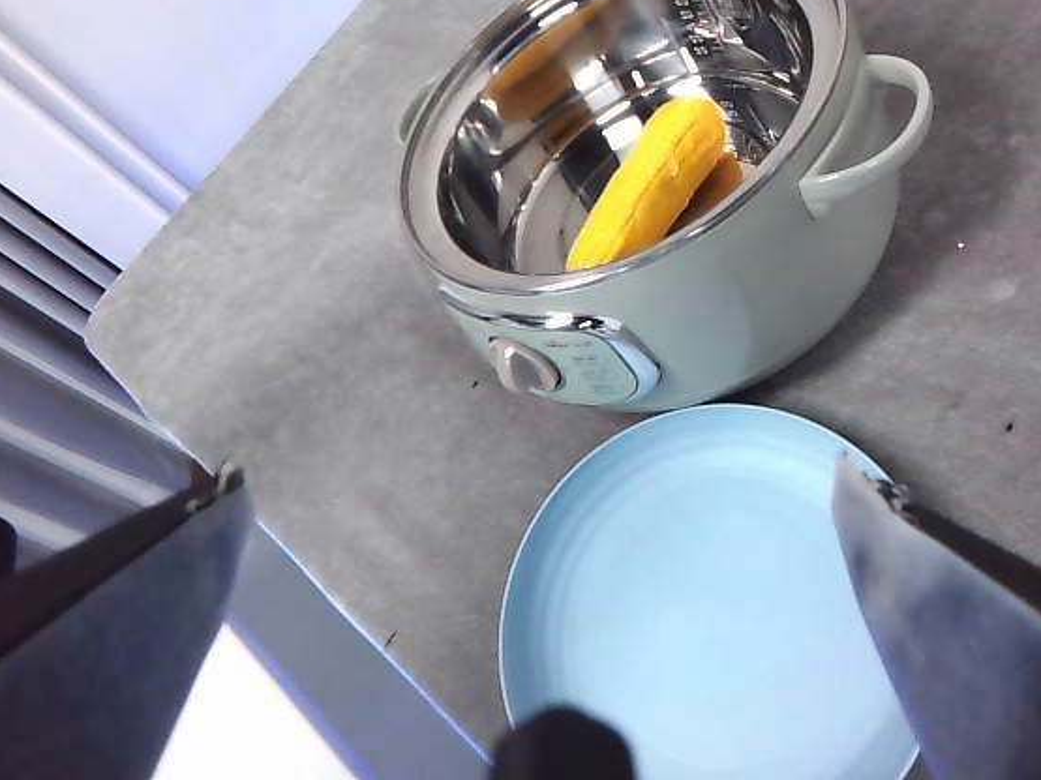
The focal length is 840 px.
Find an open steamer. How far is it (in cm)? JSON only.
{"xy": [760, 289], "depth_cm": 37.5}
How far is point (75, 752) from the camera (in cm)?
8.5
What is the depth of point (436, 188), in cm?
46.5
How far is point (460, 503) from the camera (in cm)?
50.3
